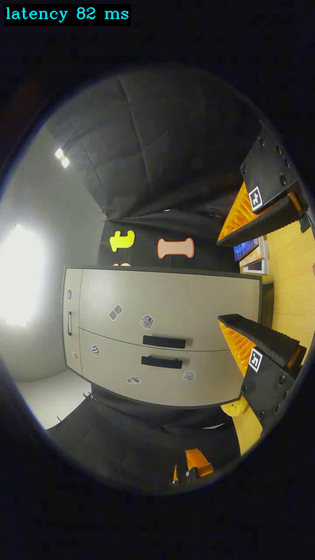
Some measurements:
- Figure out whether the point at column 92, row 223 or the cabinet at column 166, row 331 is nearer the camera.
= cabinet at column 166, row 331
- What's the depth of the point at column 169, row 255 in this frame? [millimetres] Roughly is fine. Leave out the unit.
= 1045
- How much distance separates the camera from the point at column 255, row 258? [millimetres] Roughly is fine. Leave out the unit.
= 457
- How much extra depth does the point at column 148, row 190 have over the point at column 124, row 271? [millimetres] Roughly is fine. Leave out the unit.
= 279
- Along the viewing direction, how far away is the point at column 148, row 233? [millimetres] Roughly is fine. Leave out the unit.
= 1082
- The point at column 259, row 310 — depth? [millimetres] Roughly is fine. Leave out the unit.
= 373
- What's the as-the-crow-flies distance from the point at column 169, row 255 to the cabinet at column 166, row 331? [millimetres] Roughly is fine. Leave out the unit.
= 717
